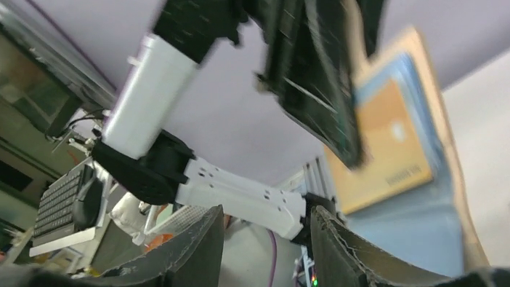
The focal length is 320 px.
> What's the spacing between the jaw tips and the gold credit card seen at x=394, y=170? Use centimeters. Roughly is fine.
About 7 cm.
